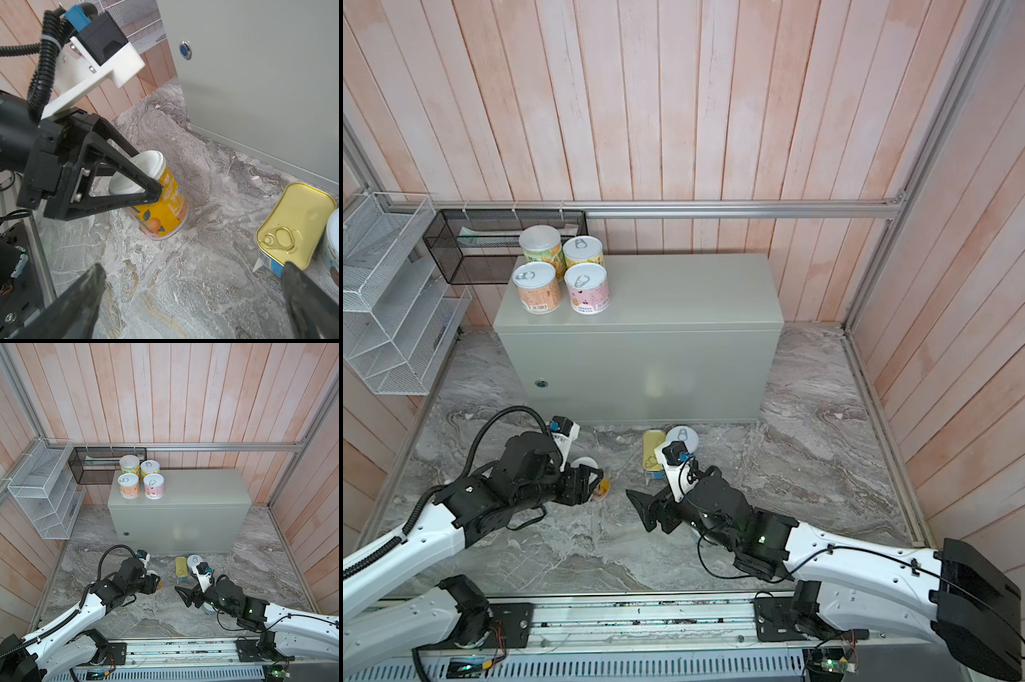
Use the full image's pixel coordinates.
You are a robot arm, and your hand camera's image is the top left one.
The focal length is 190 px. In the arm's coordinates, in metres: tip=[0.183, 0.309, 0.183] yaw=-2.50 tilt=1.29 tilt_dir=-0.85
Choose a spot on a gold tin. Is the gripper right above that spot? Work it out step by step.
Gold tin: at (295, 221)
Going straight down, the gripper lands at: (231, 330)
Offset right in the picture ≈ 0.092 m
Offset up in the picture ≈ 0.081 m
Picture right, in the arm's axes = (cos(yaw), sin(yaw)) = (cos(-2.50), sin(-2.50)) = (-0.801, -0.598)
Picture up, in the arm's axes = (-sin(yaw), cos(yaw)) = (0.598, -0.801)
Move = offset right × picture right + offset up × picture up = 0.092 × (-0.801, -0.598) + 0.081 × (0.598, -0.801) = (-0.025, -0.120) m
Goal = tip + move = (0.183, 0.309) + (-0.025, -0.120) = (0.158, 0.189) m
Distance to move = √((-0.025)² + (-0.120)²) = 0.123 m
Lined up (within 0.02 m)? 0.123 ≥ 0.02, so no
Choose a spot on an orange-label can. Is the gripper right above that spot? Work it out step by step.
Orange-label can: at (164, 215)
Going straight down, the gripper lands at: (231, 330)
Offset right in the picture ≈ -0.044 m
Offset up in the picture ≈ 0.078 m
Picture right, in the arm's axes = (cos(yaw), sin(yaw)) = (cos(-2.50), sin(-2.50)) = (-0.801, -0.598)
Picture up, in the arm's axes = (-sin(yaw), cos(yaw)) = (0.598, -0.801)
Move = offset right × picture right + offset up × picture up = -0.044 × (-0.801, -0.598) + 0.078 × (0.598, -0.801) = (0.082, -0.036) m
Goal = tip + move = (0.183, 0.309) + (0.082, -0.036) = (0.265, 0.273) m
Distance to move = √(0.082² + (-0.036)²) = 0.090 m
Lined up (within 0.02 m)? 0.090 ≥ 0.02, so no
